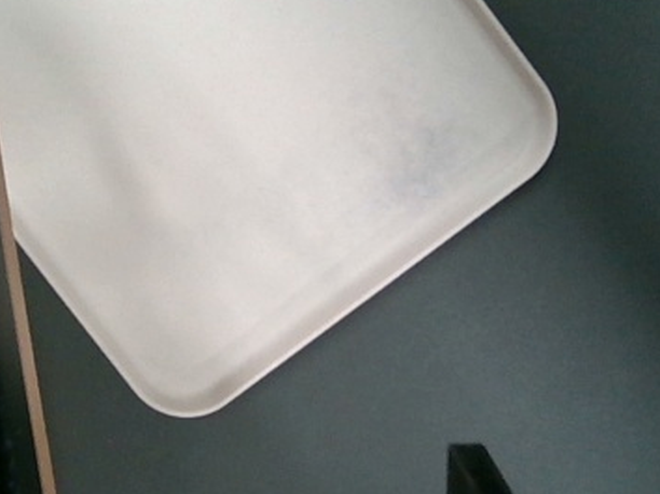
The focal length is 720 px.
Between the point at column 485, row 17 and the point at column 375, row 178, how far is it in m? Leave out the unit. 0.099
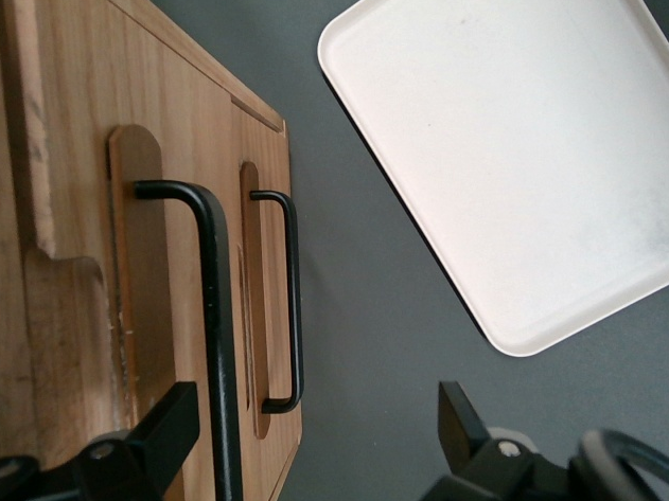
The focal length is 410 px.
Between the point at column 135, row 387 and the point at column 645, row 175, how far is it in m? Leave out the unit. 0.442
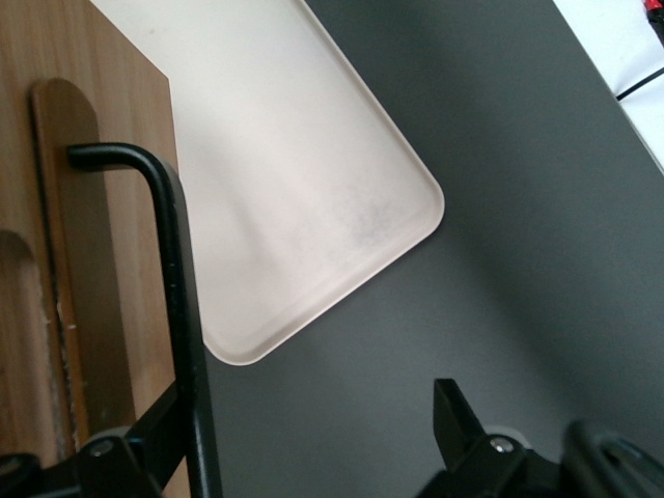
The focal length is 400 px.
Between the point at column 478, row 195 and the point at column 613, row 234, how far is it in m? Leave out the unit. 0.137
